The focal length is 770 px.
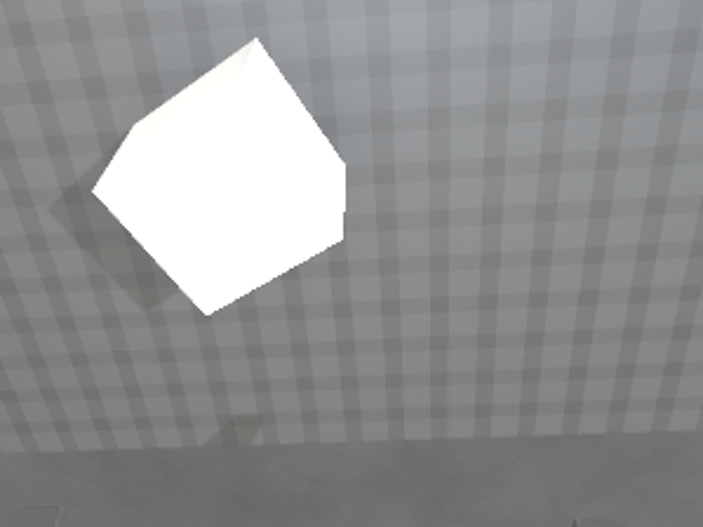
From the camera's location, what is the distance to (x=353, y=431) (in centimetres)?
26.5

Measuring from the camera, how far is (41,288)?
0.771 feet

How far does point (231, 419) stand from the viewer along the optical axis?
10.35 inches

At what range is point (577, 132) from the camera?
208 mm

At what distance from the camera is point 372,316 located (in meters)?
0.239
